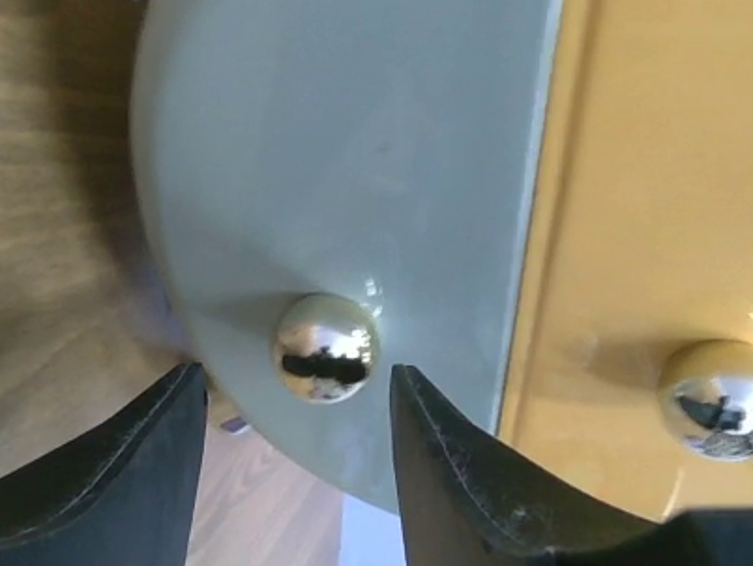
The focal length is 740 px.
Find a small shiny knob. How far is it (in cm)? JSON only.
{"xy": [723, 394], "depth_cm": 13.4}
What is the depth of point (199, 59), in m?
0.12
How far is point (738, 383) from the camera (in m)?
0.13
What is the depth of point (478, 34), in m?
0.11
